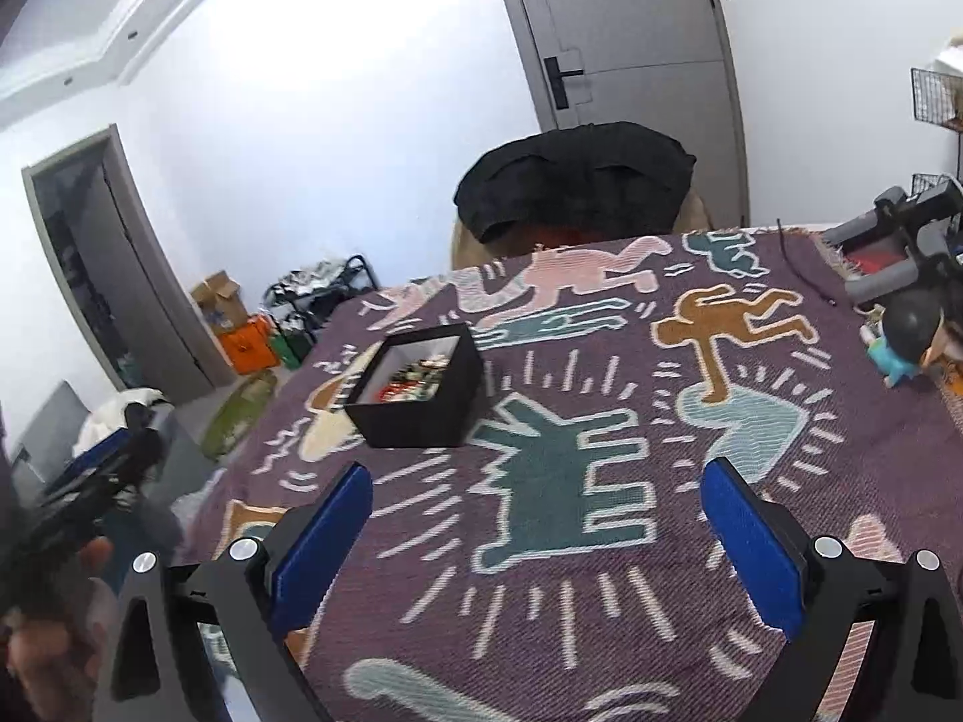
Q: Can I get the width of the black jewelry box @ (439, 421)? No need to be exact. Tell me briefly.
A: It measures about 13 cm.
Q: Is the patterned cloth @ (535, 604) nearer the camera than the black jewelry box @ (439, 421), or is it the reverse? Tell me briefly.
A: The patterned cloth.
